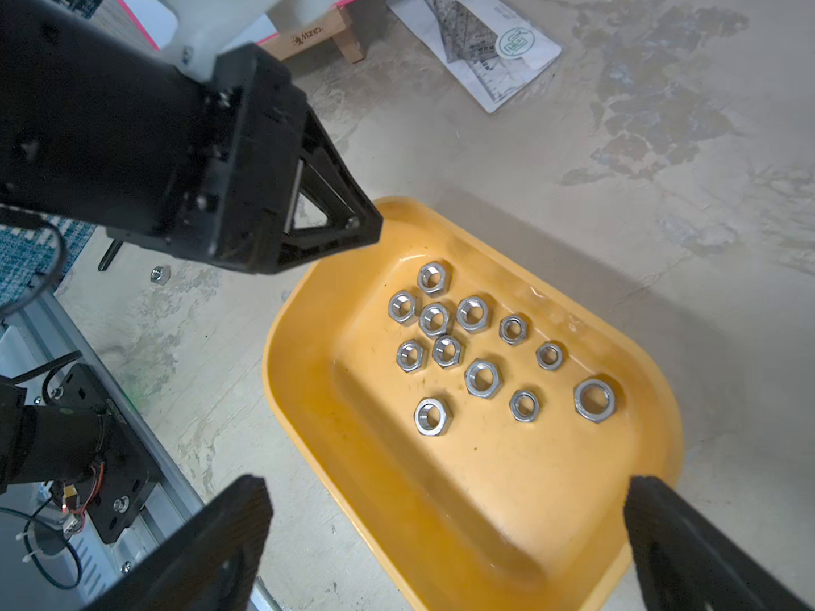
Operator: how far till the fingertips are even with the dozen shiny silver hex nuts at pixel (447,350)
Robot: Approximately 17.7 centimetres.
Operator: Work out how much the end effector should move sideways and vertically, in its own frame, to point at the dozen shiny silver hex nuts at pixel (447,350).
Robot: Left: 0.1 centimetres and down: 8.5 centimetres.
